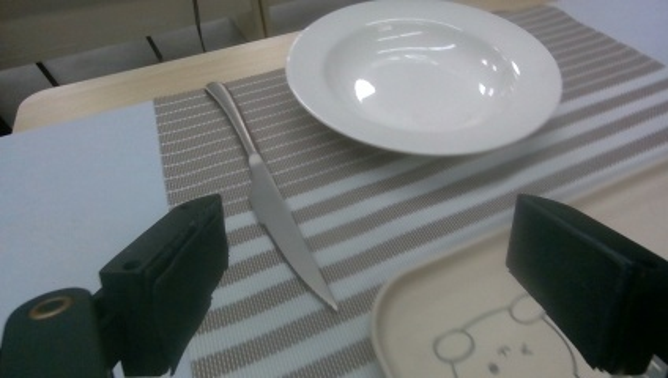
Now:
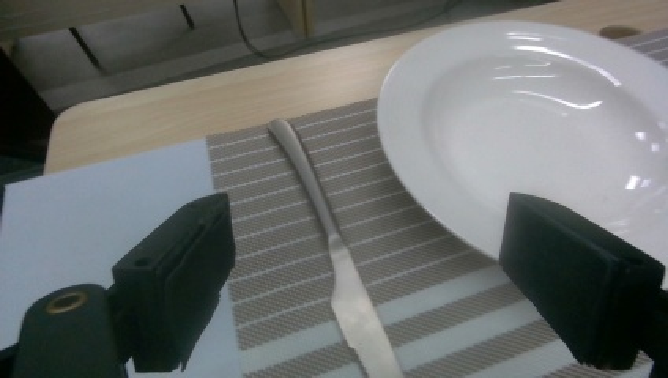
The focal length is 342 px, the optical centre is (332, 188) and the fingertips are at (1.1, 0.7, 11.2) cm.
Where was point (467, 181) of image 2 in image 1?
[363, 111]
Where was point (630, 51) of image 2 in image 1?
[467, 5]
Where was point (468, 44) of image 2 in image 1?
[356, 17]
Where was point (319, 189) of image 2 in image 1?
[245, 127]
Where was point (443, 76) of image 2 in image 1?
[340, 42]
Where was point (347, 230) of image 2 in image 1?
[266, 153]
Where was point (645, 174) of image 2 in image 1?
[489, 86]
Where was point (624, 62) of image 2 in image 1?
[463, 14]
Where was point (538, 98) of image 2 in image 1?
[409, 49]
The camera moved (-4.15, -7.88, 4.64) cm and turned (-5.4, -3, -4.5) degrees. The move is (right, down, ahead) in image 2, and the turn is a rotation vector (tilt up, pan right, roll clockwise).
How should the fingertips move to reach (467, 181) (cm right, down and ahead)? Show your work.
Match in image 1: (363, 111)
Lens distortion: small
Without the rotation = (363, 111) rotated by (5.4, 3, 4.5) degrees = (390, 79)
Parallax in y = 79 - 181 = -102 px
Pixels from centre = 79 - 188 = -109 px
Depth = (focal length * move down - pixels from centre * move ahead) / parallax = (342 * (-7.88) - (-109) * 4.64) / (-102) = (-2694.96 - (-505.76)) / (-102) = -2189.2 / (-102) = 21.5 cm
Right of the camera = (x - centre x) * depth / focal length = (467 - 332) * 21.5 / 342 = 8.5 cm
Down from the camera = (y - centre y) * depth / focal length = (181 - 188) * 21.5 / 342 = -0.4 cm
Offset = (right, down, depth) - fingertips = (8.5, -0.4, 21.5) - (1.1, 0.7, 11.2) = (7.4, -1.1, 10.3) cm
Would closing now pinch that exact spot? no
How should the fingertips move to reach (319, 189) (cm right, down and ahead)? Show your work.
Match in image 1: (245, 127)
Lens distortion: small
Without the rotation = (245, 127) rotated by (5.4, 3, 4.5) degrees = (268, 88)
Parallax in y = 88 - 189 = -101 px
Pixels from centre = 88 - 188 = -100 px
Depth = (focal length * move down - pixels from centre * move ahead) / parallax = (342 * (-7.88) - (-100) * 4.64) / (-101) = (-2694.96 - (-464)) / (-101) = -2230.96 / (-101) = 22.1 cm
Right of the camera = (x - centre x) * depth / focal length = (319 - 332) * 22.1 / 342 = -0.8 cm
Down from the camera = (y - centre y) * depth / focal length = (189 - 188) * 22.1 / 342 = 0.1 cm
Offset = (right, down, depth) - fingertips = (-0.8, 0.1, 22.1) - (1.1, 0.7, 11.2) = (-1.9, -0.6, 10.9) cm
Would closing now pinch that exact spot? no
